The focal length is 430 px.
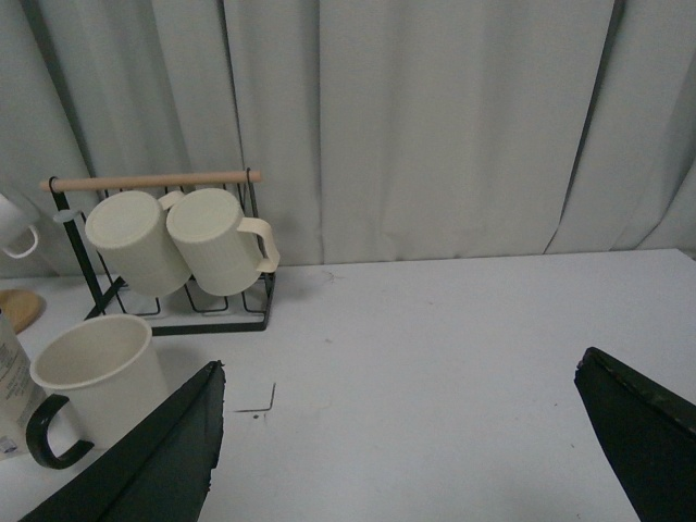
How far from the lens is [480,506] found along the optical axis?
1.088 feet

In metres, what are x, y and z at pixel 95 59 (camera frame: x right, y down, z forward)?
(-0.267, -0.218, 0.451)

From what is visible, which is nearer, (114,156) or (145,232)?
(145,232)

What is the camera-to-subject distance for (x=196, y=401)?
84 mm

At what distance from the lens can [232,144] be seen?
0.523m

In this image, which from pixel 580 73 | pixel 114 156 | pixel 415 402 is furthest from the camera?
pixel 114 156

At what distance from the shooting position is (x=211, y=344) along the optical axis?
1.650 ft

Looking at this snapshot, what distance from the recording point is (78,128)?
0.517 m

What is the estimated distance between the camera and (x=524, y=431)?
1.274 ft

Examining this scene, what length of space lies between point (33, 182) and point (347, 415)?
48.1cm

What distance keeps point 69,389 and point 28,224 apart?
260 millimetres

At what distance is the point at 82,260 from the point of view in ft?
1.666

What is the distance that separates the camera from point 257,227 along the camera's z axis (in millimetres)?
433

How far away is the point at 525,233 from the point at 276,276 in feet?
1.201

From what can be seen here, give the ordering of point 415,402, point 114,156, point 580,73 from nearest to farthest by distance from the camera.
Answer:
1. point 415,402
2. point 580,73
3. point 114,156

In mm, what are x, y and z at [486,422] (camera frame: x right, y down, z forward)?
(127, 144, 398)

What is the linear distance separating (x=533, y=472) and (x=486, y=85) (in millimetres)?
409

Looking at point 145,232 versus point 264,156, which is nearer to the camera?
point 145,232

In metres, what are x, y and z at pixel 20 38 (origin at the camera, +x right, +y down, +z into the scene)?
(-0.346, -0.240, 0.453)

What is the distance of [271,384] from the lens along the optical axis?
0.447 m

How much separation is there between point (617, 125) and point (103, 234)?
0.593 metres

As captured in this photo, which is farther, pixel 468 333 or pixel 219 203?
pixel 468 333

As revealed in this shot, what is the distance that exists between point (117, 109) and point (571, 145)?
54.2cm
